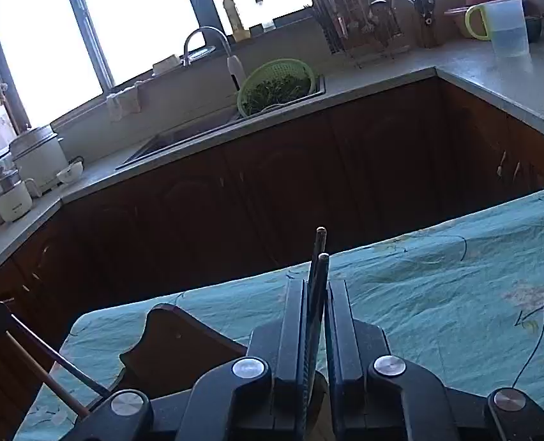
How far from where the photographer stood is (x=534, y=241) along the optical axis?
1.169 feet

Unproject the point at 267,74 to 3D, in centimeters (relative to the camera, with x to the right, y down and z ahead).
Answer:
(-2.2, -55.2, 141.7)

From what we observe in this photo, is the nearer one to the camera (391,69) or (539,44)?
(539,44)

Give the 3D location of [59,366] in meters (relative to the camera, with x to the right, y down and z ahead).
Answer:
(-0.317, 0.218, 0.491)

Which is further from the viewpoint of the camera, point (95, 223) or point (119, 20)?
point (119, 20)

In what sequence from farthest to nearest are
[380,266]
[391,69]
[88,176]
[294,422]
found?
[88,176] > [391,69] > [380,266] > [294,422]

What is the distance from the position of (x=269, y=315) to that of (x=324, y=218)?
0.895 m

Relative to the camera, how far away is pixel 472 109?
83.2cm

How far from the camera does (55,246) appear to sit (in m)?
1.296

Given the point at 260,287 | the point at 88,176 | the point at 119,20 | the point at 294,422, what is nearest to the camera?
the point at 294,422

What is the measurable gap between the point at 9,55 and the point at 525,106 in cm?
252.4

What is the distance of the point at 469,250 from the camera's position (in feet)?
1.282

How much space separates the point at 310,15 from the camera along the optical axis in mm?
1481

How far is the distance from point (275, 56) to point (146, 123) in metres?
0.684

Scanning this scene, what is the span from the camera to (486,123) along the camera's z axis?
76.9 centimetres

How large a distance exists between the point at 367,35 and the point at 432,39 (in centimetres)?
25.6

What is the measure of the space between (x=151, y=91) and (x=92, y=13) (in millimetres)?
629

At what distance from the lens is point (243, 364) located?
0.079 metres

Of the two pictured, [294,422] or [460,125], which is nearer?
[294,422]

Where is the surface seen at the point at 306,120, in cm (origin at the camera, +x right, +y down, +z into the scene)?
(10.3, -30.1, 115.2)

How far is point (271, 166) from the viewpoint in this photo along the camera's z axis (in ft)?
4.051

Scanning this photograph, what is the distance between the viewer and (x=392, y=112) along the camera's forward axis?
3.640ft

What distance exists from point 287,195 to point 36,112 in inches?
67.67
